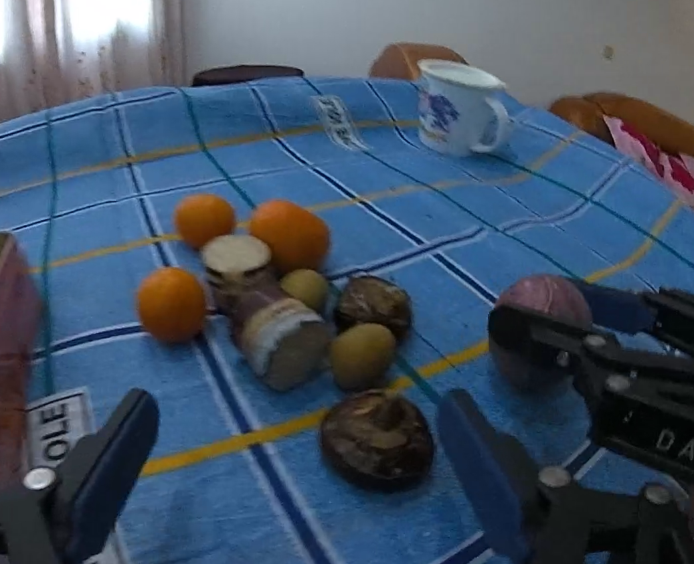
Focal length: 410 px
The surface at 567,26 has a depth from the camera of 2.0m.
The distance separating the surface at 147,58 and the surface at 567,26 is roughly 2.6m.
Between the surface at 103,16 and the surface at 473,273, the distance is 1.9m.
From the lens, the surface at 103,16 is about 1.3m away.
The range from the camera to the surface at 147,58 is 1.7m.
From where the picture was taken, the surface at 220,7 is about 2.0m away.
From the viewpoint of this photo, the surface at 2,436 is 0.1m away.
